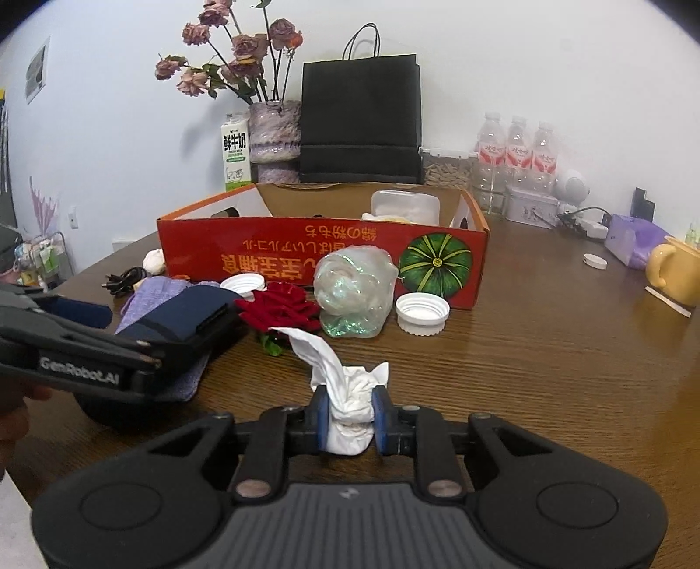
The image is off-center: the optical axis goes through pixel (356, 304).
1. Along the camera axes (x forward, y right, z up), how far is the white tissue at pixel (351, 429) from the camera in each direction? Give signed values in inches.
(5.1, 0.0, -1.8)
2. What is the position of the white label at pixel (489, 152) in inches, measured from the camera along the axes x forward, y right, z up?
(22.8, 11.5, 13.5)
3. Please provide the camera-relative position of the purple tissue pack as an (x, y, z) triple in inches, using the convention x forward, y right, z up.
(15.7, 18.3, 4.7)
